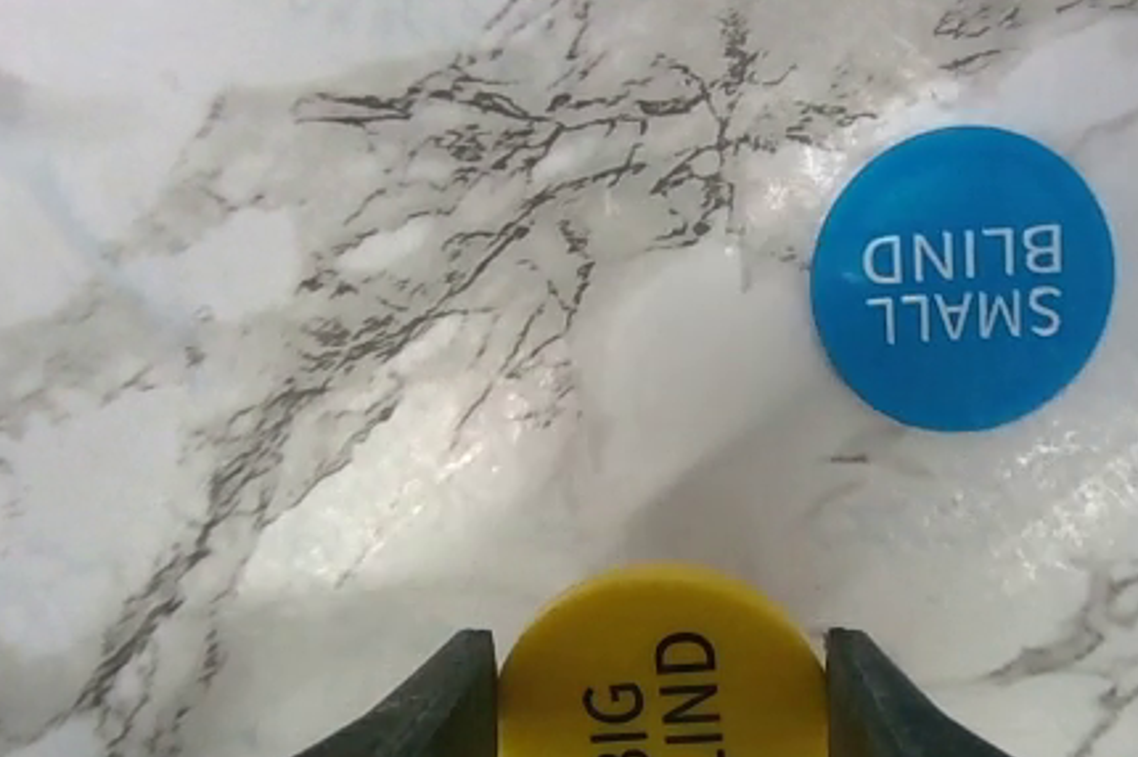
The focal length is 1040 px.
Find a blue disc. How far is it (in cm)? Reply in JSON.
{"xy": [964, 258], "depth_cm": 17.2}
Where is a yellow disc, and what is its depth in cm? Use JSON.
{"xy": [660, 694], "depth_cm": 14.7}
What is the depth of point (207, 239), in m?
0.19
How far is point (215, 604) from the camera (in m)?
0.20
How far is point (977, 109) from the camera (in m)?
0.17
